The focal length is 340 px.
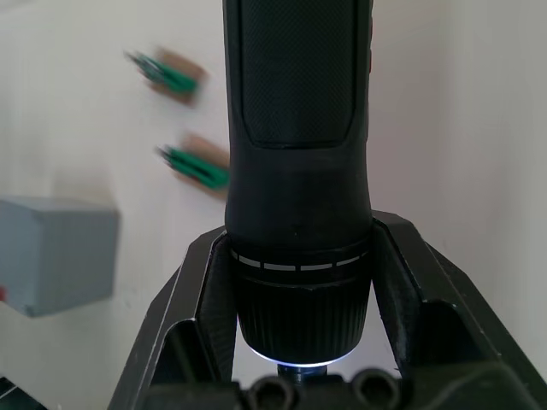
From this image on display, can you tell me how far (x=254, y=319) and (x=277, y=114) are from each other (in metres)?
0.051

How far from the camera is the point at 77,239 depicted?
23.3cm

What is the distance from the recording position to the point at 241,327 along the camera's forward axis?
93 millimetres

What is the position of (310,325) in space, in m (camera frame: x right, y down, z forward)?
(0.009, 0.029, 0.080)

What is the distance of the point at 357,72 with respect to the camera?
0.225ft

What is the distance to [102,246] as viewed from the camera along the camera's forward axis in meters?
0.250

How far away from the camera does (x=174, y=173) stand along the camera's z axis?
22.2 cm

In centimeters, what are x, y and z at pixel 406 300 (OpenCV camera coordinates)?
(2.6, 1.9, 6.5)

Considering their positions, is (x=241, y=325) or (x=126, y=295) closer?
(x=241, y=325)

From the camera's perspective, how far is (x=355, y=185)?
0.241 ft

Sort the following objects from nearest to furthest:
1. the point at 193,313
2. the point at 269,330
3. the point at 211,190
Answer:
the point at 193,313
the point at 269,330
the point at 211,190

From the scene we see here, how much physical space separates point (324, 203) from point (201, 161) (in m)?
0.145

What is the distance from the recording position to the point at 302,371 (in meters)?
0.086

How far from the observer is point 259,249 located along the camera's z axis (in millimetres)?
76

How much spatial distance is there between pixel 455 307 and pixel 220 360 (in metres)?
0.046

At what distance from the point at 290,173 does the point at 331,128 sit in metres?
0.013

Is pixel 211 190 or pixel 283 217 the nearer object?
pixel 283 217

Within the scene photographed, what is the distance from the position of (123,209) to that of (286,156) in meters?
0.209

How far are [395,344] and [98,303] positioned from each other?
0.249 meters

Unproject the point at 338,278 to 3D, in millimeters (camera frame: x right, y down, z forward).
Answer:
(15, 17, 76)

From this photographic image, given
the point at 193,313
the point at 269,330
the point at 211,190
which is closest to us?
the point at 193,313

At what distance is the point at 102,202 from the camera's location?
0.843ft
